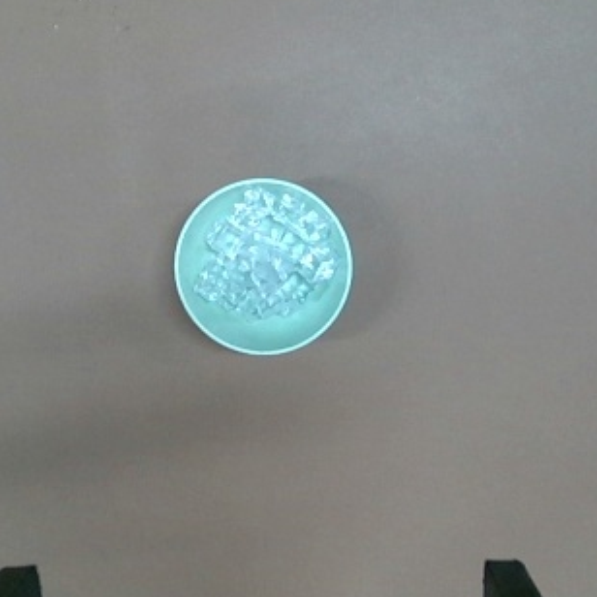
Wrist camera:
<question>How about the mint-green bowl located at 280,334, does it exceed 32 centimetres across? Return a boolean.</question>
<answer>False</answer>
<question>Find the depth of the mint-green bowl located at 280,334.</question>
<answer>Close to 23.4 inches.</answer>
